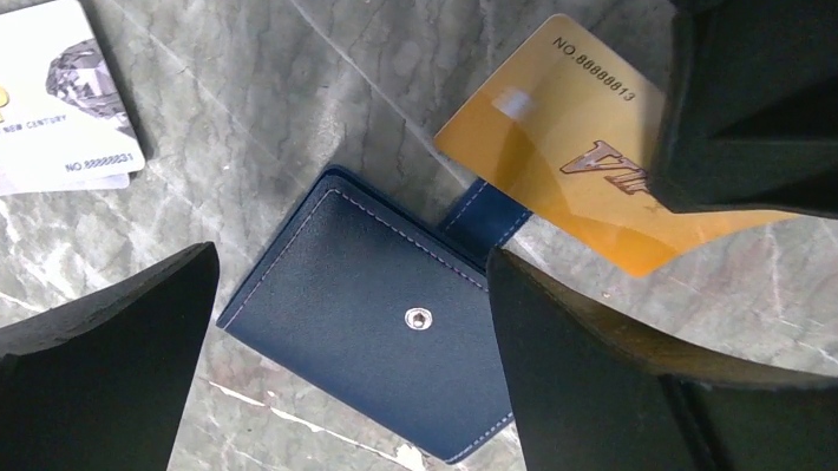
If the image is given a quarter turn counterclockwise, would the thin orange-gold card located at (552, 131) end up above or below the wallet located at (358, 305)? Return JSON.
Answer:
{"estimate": "above"}
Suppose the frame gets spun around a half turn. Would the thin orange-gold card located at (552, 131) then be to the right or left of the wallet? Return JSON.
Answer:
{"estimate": "left"}
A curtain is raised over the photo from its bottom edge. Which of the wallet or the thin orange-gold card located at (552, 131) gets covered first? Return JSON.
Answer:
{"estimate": "the wallet"}
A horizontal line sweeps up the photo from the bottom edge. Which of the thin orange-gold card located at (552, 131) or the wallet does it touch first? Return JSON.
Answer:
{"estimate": "the wallet"}
